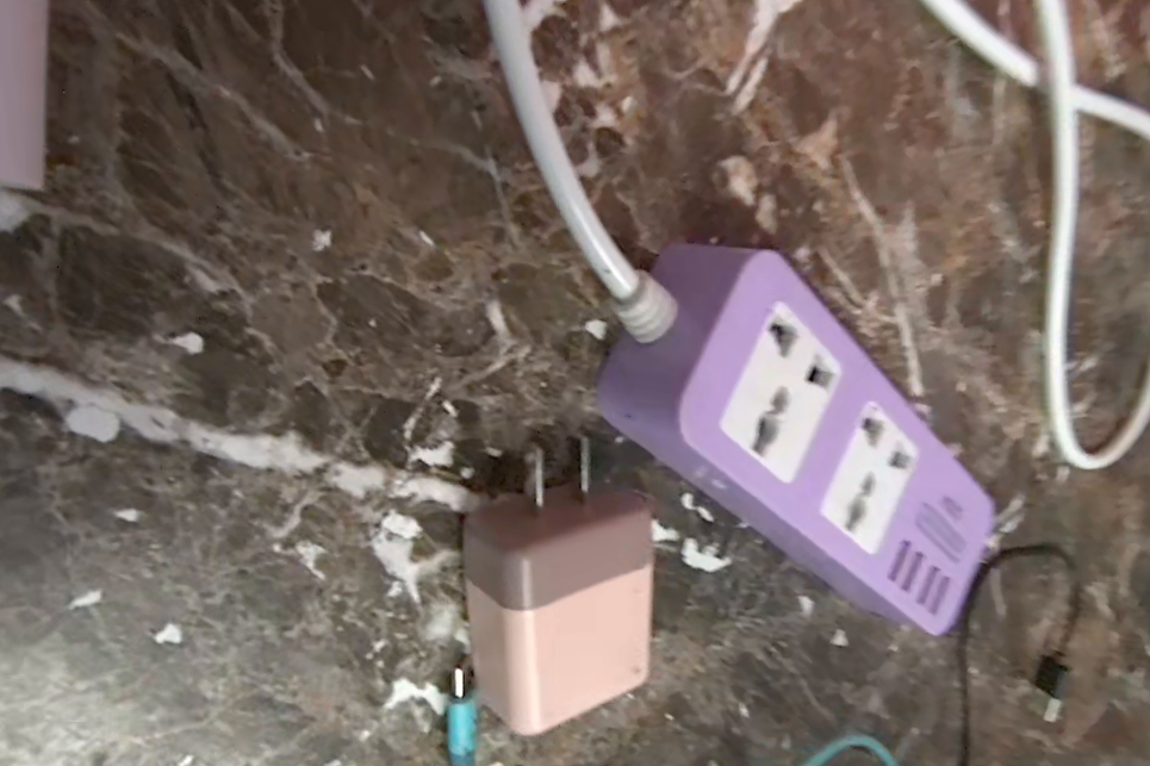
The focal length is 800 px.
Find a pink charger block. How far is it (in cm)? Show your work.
Location: (560, 627)
Edges: (464, 611), (652, 606)
Apparent size = √((652 − 464)² + (611 − 606)²) = 188 px
True size ≈ 4.5 cm
Depth = focal length × true size / apparent size = 800 × 4.5 / 188 = 19.1 cm
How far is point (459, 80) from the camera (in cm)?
16.9
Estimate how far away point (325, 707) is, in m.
0.179
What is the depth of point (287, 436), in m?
0.163
